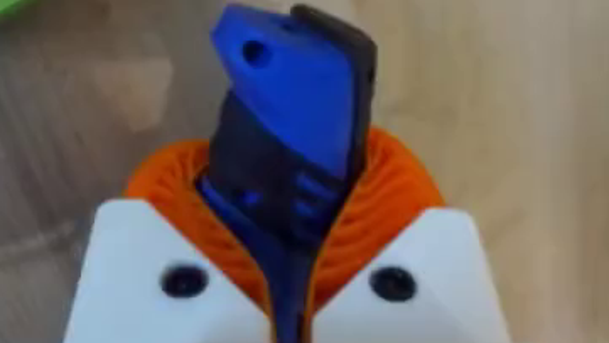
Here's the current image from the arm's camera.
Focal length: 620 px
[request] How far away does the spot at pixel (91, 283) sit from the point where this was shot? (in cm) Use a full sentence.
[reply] Measured from the camera, the spot at pixel (91, 283) is 13.7 centimetres away.
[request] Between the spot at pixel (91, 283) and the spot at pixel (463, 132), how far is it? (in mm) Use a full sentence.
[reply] Between the spot at pixel (463, 132) and the spot at pixel (91, 283), the distance is 202 millimetres.
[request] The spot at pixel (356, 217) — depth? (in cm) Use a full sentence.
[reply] The distance from the camera to the spot at pixel (356, 217) is 16.1 centimetres.
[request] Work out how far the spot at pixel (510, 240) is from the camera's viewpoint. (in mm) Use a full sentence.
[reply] Seen from the camera, the spot at pixel (510, 240) lies at a depth of 341 millimetres.
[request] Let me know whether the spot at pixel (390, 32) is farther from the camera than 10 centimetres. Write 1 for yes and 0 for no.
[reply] 1
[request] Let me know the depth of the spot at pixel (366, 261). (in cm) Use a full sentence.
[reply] The spot at pixel (366, 261) appears at a camera distance of 14.8 centimetres.
